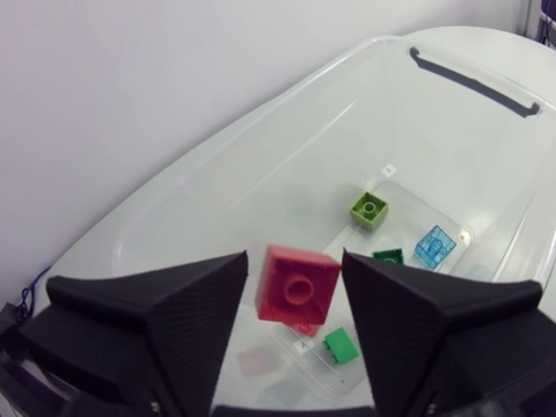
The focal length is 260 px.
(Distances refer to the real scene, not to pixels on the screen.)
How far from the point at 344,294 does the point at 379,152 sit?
15.5 centimetres

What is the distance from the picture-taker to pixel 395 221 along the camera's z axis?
0.279 meters

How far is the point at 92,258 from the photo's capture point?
40.1 centimetres

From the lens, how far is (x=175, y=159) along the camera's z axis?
0.467 m

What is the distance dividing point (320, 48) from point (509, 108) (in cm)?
41.1

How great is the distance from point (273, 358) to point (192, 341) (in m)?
0.223

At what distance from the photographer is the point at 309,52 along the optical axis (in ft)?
1.458

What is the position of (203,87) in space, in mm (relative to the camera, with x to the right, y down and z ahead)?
(-129, -202, 398)

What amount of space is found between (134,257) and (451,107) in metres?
0.459

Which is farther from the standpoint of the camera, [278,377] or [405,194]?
[405,194]

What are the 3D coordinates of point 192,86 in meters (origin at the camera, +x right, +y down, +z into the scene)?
(-0.145, -0.200, 0.388)

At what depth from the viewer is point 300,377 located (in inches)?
8.92

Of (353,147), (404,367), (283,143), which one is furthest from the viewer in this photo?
(353,147)

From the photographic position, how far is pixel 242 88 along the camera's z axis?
43.7cm

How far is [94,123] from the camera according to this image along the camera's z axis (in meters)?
0.333

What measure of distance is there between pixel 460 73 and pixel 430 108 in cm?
22.5

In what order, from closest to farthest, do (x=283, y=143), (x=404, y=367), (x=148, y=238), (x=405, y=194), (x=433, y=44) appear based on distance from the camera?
(x=404, y=367) < (x=148, y=238) < (x=283, y=143) < (x=405, y=194) < (x=433, y=44)

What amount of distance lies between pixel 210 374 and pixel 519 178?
0.398 metres

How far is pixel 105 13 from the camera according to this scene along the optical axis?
22.8 cm

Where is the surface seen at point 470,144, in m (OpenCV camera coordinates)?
(0.275, -0.088, 0.294)

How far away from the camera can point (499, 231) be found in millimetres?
227

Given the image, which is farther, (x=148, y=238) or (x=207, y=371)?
(x=148, y=238)

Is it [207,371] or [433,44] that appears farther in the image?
[433,44]
